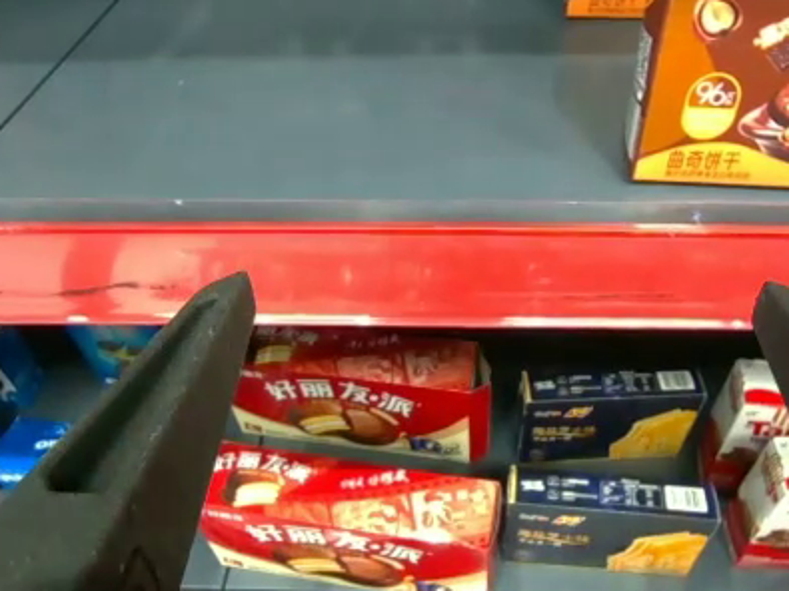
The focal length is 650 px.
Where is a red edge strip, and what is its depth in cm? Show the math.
Pixel: (424, 276)
Edge pixels: (524, 326), (525, 226)
Apparent size = √((525 - 524)² + (326 - 226)²) = 100 px
Actual size ≈ 4.1 cm
Distance from the camera = focal length × actual size / apparent size = 650 × 4.1 / 100 = 26.6 cm
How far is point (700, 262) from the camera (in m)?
0.249
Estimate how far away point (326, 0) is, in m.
0.394
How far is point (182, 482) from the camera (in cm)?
9.0
